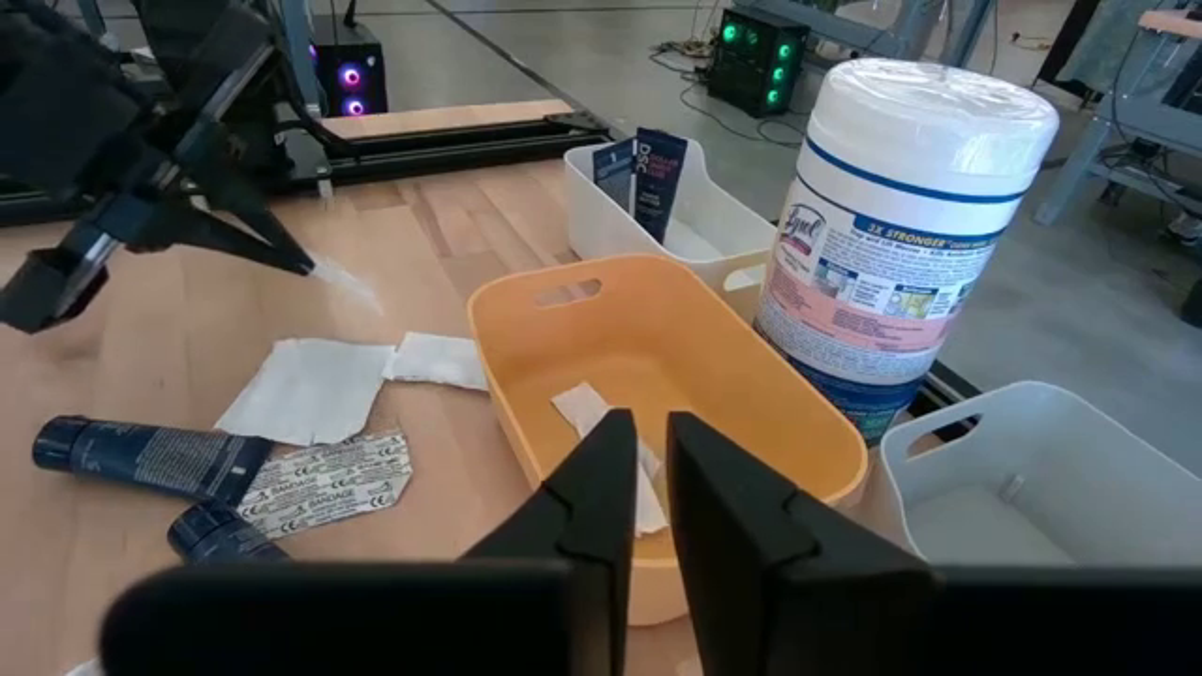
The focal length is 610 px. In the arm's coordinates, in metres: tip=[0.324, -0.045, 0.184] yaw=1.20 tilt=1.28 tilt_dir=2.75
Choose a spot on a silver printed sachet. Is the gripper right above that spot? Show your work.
Silver printed sachet: pixel (322, 477)
Going straight down, the gripper lands: below the image
Error right in the image ≈ -0.152 m
Error up in the image ≈ 0.142 m
Image right, in the arm's axes = (cos(yaw), sin(yaw)) = (cos(1.20), sin(1.20)) = (0.362, 0.932)
Image up, in the arm's axes = (-sin(yaw), cos(yaw)) = (-0.932, 0.362)
Move = error right * image right + error up * image up = -0.152 * (0.362, 0.932) + 0.142 * (-0.932, 0.362) = (-0.187, -0.090) m
Goal = tip + move = (0.324, -0.045) + (-0.187, -0.090) = (0.137, -0.135) m
Length of the move = sqrt((-0.187)^2 + (-0.090)^2) = 0.208 m
Lined up (within 0.02 m)? 0.208 >= 0.02, so no
